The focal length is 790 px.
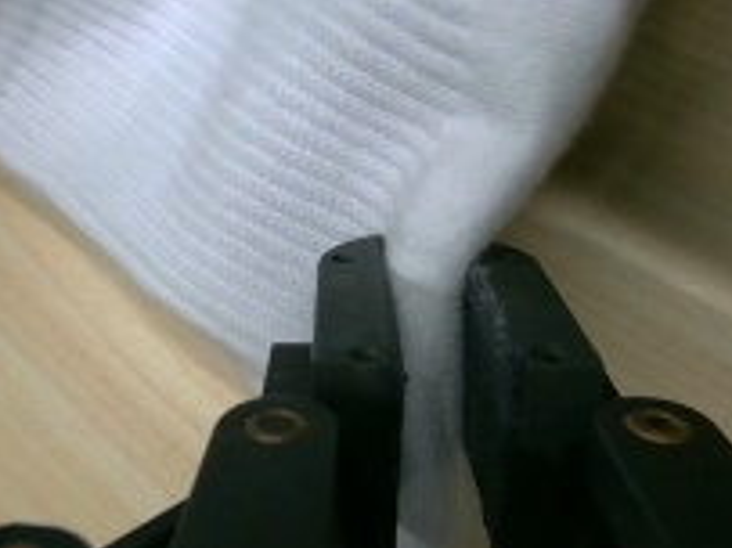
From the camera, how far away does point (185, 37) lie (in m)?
0.103

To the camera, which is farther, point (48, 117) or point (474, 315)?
point (48, 117)

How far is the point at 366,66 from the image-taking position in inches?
3.48

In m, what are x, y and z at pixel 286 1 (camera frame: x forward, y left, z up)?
(0.093, 0.010, 0.033)

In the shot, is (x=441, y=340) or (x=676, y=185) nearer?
(x=441, y=340)

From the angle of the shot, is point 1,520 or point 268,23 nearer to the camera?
point 268,23

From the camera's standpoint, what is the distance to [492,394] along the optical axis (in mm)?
78

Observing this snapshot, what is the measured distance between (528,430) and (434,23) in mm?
44

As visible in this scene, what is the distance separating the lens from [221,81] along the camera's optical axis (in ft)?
0.324

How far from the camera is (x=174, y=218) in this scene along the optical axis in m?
0.103

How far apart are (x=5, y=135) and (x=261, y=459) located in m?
0.087

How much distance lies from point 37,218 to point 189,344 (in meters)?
0.042

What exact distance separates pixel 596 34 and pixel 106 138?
0.071 meters

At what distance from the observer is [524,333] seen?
7.5 cm

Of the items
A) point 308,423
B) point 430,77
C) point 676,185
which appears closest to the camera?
point 308,423

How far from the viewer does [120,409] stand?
0.460 ft

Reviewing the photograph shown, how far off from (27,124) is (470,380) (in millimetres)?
82

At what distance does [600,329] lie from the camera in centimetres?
11.7

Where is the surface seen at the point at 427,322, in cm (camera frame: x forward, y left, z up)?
(8.9, -0.7, -0.5)

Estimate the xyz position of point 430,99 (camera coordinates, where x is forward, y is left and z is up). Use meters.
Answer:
(0.087, -0.007, 0.020)

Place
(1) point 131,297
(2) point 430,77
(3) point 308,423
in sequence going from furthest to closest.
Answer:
1. (1) point 131,297
2. (2) point 430,77
3. (3) point 308,423

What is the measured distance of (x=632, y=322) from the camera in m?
0.116
